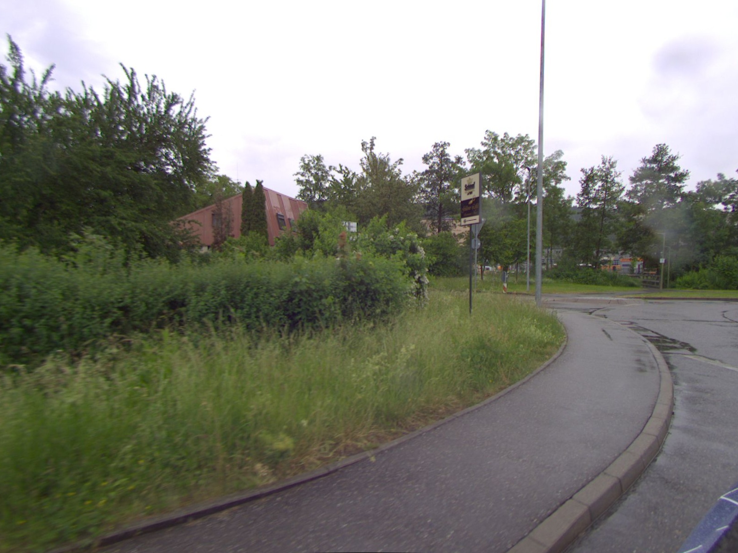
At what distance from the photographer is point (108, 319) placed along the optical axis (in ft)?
14.7

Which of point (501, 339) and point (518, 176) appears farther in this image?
point (518, 176)

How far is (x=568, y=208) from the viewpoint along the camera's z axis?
177 feet

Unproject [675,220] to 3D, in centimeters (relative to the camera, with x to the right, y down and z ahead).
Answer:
(3110, -547, 4648)

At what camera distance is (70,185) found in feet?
46.4

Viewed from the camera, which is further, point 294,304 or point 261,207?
point 261,207

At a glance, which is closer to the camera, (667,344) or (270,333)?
(270,333)

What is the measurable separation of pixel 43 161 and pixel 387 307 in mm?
12281

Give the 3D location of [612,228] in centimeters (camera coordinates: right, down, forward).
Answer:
(2579, -492, 4860)

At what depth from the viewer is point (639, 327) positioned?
1086cm

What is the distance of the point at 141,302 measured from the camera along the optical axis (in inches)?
186

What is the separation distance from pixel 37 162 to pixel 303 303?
41.1 ft

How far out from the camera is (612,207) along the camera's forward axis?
46.8m

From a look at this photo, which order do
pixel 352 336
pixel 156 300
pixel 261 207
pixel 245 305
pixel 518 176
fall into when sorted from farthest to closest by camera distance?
pixel 518 176 > pixel 261 207 > pixel 352 336 > pixel 245 305 > pixel 156 300

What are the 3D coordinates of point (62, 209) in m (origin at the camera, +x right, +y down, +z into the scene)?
(-9.29, -1.96, 13.84)

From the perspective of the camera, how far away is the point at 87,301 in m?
4.44

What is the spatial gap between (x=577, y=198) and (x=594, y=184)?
220 centimetres

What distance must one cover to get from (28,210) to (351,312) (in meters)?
12.4

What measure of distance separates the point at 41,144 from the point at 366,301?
11.4m

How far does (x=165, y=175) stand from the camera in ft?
54.7

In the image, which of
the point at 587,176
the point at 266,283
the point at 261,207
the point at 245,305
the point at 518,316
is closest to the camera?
the point at 245,305

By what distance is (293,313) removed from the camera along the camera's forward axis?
610 centimetres

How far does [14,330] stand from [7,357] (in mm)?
276
